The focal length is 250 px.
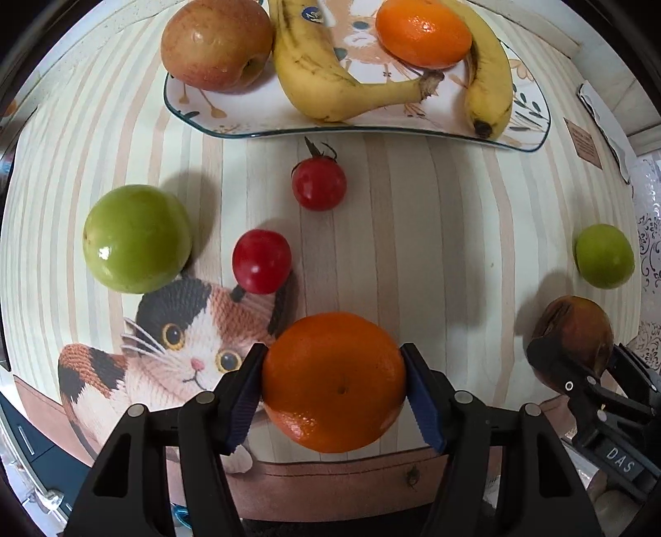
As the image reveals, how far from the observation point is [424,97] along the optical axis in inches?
3.18

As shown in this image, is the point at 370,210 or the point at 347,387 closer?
the point at 347,387

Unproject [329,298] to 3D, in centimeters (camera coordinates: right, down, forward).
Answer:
(-0.1, 0.9, 13.2)

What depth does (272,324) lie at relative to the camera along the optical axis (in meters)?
0.13

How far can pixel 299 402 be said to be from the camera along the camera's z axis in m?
0.08

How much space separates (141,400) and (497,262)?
25.8 cm

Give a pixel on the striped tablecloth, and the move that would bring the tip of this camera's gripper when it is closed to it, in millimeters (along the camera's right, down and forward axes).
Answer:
(413, 231), offset (45, -61, 3)

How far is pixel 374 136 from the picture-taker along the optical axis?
5.11 inches

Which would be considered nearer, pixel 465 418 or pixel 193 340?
pixel 465 418

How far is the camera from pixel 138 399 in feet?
0.41

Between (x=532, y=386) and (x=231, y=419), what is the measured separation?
20.7 cm

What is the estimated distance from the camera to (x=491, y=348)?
0.450ft

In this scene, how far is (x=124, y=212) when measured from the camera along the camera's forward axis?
0.242 feet

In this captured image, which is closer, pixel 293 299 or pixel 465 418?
pixel 465 418

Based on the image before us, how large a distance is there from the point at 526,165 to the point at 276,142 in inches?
7.17

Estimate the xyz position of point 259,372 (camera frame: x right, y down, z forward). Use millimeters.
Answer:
(-30, 38, 96)

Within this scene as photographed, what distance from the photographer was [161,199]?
9.1cm

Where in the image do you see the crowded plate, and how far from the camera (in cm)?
(265, 124), 10.8 cm

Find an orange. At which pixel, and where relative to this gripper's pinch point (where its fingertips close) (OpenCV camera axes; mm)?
[334, 382], offset (1, 1, -46)

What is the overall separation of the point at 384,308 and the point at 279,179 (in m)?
0.09
